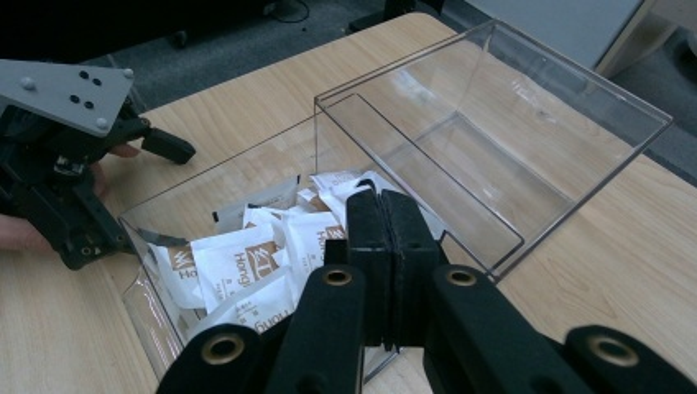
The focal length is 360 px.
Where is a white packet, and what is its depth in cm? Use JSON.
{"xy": [234, 258], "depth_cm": 21.4}
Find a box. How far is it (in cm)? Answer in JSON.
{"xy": [497, 132], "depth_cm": 36.9}
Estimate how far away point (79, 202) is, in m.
0.230
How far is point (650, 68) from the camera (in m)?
1.472
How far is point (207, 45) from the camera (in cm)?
138.8
